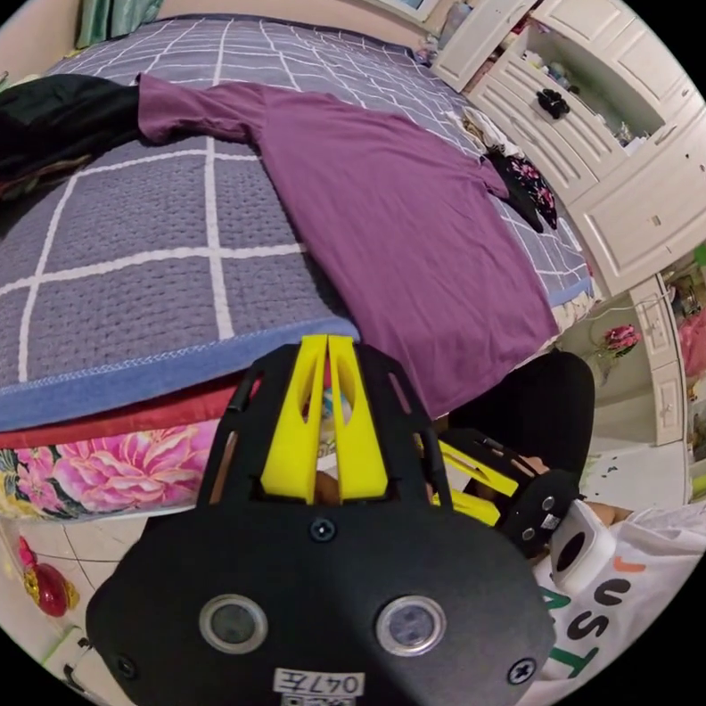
Measured from the camera, the spot at (195,284) is 7.3 inches away.
From where the picture was taken, the spot at (274,299) is about 8.7 inches away.
The nearer to the camera, of the spot at (379,179) and the spot at (184,137), is the spot at (184,137).
In this photo, of the spot at (237,180) and the spot at (164,500), the more distant one is the spot at (237,180).
